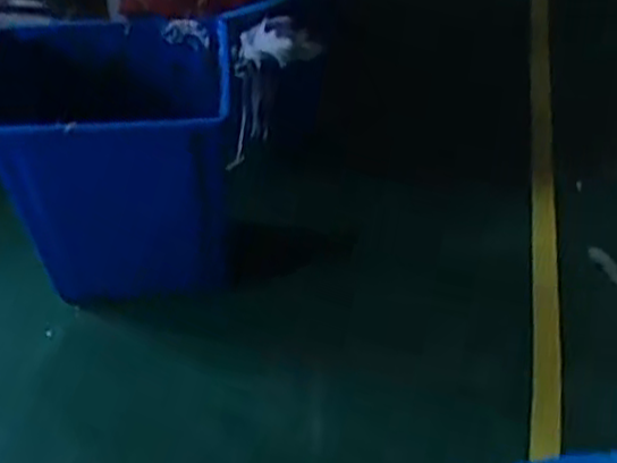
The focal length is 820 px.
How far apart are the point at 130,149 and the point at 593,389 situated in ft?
3.850

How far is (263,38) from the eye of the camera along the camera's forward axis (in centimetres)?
157.6

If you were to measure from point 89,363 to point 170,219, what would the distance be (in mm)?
321

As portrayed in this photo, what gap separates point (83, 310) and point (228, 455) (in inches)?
14.93

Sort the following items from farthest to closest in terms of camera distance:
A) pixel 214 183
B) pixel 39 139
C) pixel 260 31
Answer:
pixel 260 31, pixel 214 183, pixel 39 139

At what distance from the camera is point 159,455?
1453 mm

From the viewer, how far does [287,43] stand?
5.261ft

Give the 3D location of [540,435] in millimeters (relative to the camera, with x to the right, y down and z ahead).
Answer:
(516, 453, 1806)

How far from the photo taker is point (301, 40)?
1.618 m

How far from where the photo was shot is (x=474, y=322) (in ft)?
5.326

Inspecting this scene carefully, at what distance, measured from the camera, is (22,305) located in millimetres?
1548

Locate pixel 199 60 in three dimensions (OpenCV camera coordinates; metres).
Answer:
(-0.188, -0.293, 1.405)

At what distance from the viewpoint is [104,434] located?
4.812 ft

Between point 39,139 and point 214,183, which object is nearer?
point 39,139

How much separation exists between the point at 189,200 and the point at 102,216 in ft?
0.481

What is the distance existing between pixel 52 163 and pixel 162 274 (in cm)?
32.3

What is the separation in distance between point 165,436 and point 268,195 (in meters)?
0.580

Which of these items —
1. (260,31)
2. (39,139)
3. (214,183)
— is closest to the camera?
(39,139)

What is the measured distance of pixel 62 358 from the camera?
149.3 centimetres

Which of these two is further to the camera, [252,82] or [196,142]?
[252,82]

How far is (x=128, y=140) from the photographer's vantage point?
123.1 cm

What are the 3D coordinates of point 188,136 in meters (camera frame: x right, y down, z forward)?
(-0.182, -0.144, 1.248)
